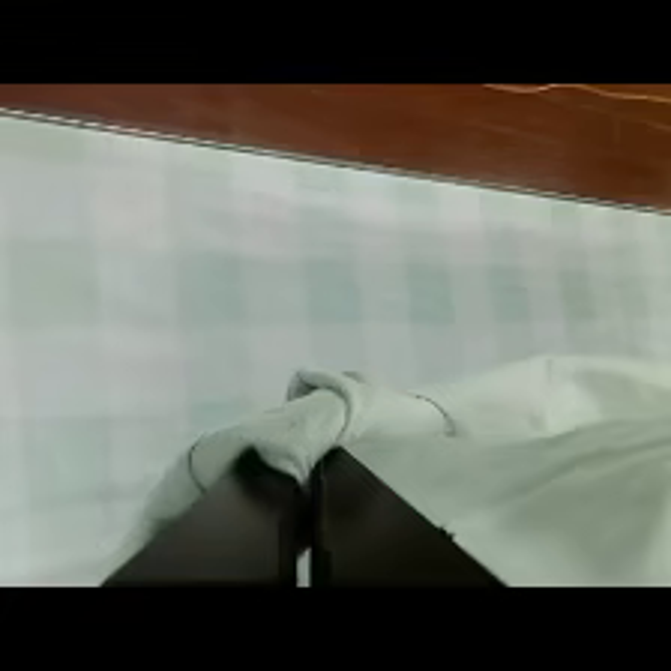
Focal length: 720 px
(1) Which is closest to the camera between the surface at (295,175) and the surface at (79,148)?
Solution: surface at (79,148)
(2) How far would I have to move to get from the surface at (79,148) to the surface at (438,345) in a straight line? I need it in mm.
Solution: 234
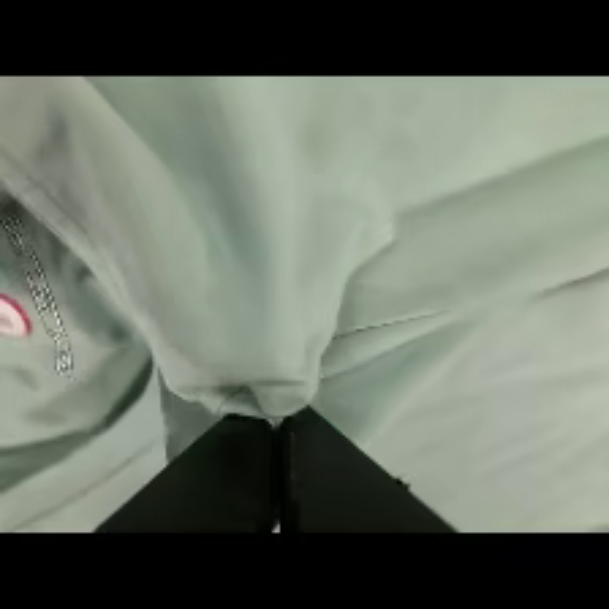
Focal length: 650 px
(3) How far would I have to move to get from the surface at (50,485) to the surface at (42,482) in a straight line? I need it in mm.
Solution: 3
